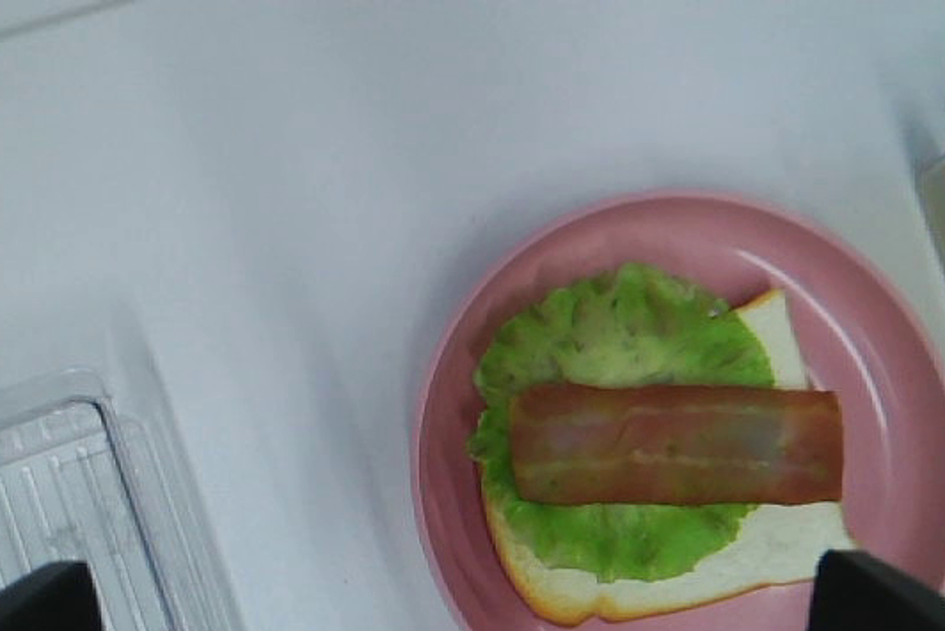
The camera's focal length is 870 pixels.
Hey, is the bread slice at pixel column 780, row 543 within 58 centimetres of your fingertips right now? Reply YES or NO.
YES

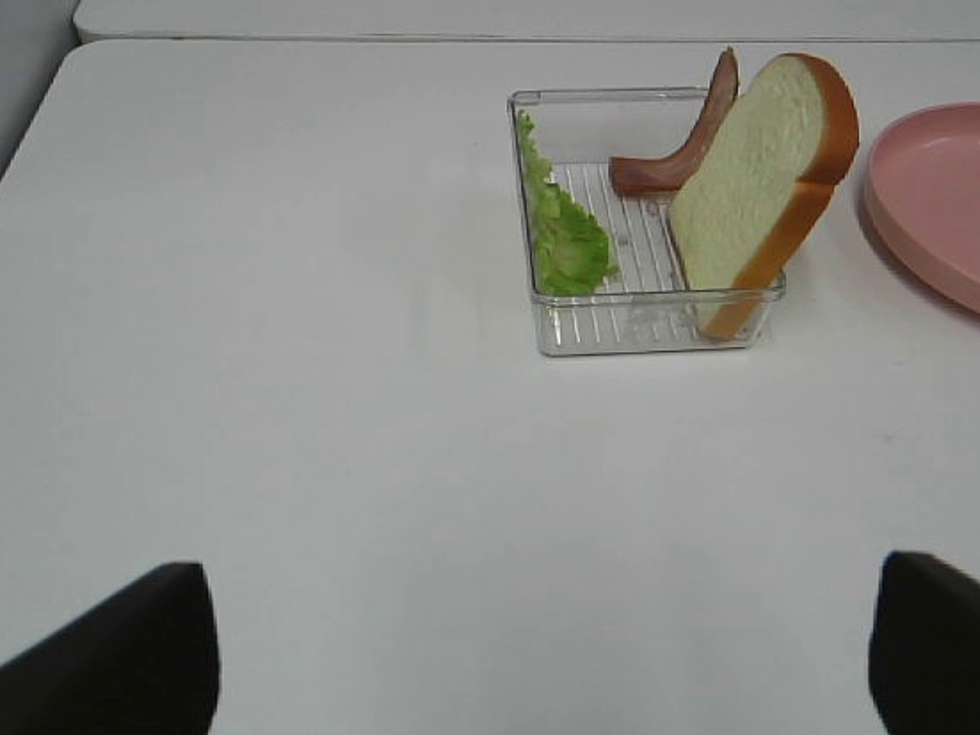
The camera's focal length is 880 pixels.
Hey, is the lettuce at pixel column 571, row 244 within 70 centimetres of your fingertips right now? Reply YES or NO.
YES

